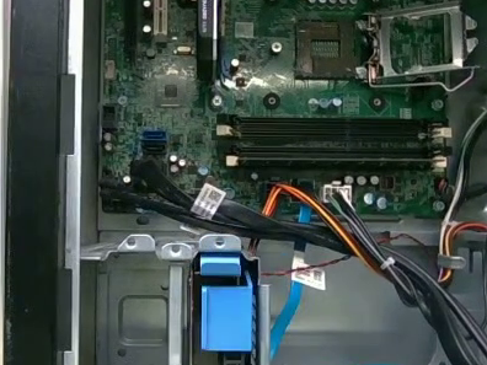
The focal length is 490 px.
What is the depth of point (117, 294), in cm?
35.3
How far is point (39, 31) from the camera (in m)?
0.186
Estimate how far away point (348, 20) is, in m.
0.346
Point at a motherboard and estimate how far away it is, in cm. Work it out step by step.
Location: (244, 68)
Edge pixels: (105, 52), (449, 59)
Apparent size = sqrt((449 - 105)**2 + (59 - 52)**2) = 344 px
Actual size ~ 24.1 cm
Distance from the camera = focal length * actual size / apparent size = 490 * 24.1 / 344 = 34.3 cm
